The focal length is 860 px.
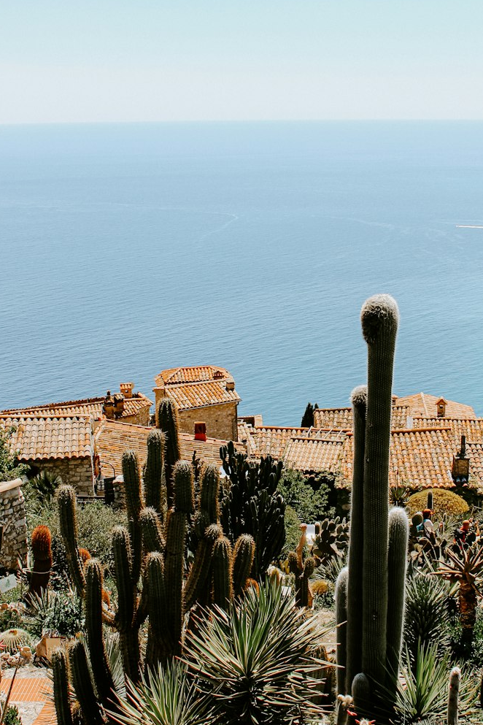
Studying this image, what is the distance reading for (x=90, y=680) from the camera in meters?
7.95

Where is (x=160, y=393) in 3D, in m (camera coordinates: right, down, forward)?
(-3.21, 1.22, 34.11)

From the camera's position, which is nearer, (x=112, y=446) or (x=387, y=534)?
(x=387, y=534)

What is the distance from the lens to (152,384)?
236ft

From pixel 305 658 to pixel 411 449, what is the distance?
16.6 metres

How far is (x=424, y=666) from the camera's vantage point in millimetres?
7613

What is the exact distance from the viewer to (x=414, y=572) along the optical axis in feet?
33.4

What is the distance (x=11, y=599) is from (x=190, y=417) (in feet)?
58.2

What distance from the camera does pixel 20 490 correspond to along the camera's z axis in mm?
15198

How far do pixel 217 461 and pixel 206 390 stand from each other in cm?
1102

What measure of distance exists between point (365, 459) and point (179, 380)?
28.8 m

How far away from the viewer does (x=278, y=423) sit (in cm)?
6519

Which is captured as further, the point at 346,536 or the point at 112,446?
the point at 112,446

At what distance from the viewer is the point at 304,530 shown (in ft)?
52.8

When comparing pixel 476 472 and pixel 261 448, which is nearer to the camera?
pixel 476 472

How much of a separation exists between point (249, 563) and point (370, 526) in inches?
66.0

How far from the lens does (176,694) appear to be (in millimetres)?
7076

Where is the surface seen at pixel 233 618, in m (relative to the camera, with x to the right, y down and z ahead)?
(-0.06, 2.16, 7.32)

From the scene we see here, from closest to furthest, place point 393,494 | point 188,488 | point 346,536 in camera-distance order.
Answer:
point 188,488
point 346,536
point 393,494

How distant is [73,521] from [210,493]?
1380mm

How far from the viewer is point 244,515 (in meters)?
10.6

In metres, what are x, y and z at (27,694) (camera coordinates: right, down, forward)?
(-2.45, 3.81, 10.09)

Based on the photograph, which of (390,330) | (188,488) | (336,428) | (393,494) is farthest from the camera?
(336,428)
